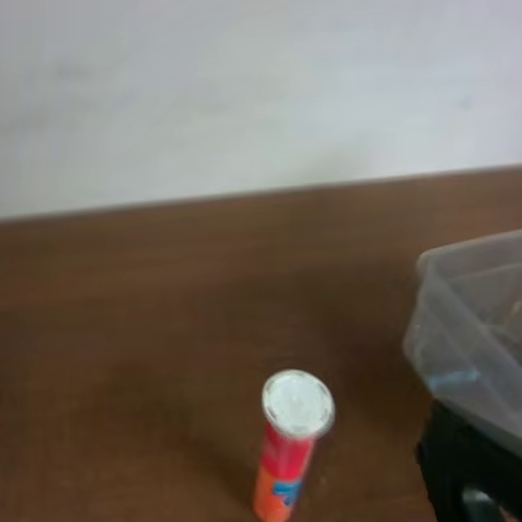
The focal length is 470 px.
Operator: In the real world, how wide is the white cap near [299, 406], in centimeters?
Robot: 3.4 cm
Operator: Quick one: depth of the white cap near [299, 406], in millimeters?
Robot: 230 mm
